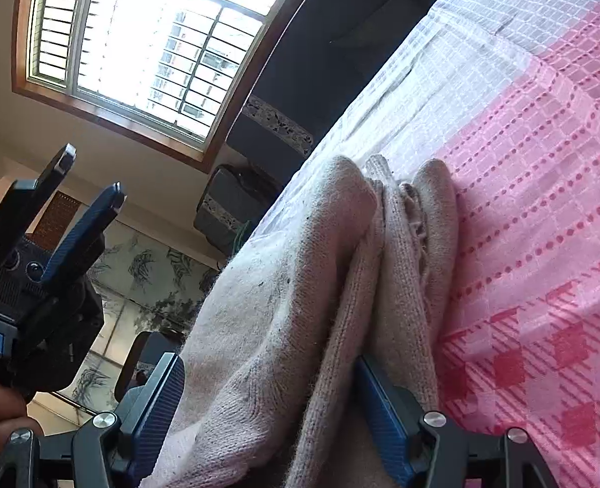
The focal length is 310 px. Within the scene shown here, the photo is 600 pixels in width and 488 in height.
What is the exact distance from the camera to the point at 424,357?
0.313 feet

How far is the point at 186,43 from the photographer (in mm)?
1421

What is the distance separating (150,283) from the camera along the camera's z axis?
203.0 cm

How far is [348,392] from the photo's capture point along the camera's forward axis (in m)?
0.099

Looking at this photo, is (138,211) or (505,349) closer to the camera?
(505,349)

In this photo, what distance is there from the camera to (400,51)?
34.8cm

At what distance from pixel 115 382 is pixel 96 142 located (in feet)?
5.462

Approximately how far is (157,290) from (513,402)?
7.444ft

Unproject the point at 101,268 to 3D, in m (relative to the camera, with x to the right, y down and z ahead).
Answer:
(-1.409, 0.145, 1.891)

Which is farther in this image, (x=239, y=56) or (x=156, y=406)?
(x=239, y=56)

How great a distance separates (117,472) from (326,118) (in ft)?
4.233

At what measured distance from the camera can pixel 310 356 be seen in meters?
0.101

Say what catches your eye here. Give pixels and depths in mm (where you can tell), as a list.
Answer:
- pink checked bedspread [570,238]
- folded beige garment [319,313]: 106 mm

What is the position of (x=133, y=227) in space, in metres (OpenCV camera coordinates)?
(-1.232, -0.147, 2.075)

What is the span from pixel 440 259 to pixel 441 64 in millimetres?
203

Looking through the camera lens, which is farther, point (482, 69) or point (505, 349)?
point (482, 69)

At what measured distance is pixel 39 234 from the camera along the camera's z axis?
5.633 feet

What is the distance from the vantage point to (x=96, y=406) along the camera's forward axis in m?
1.435
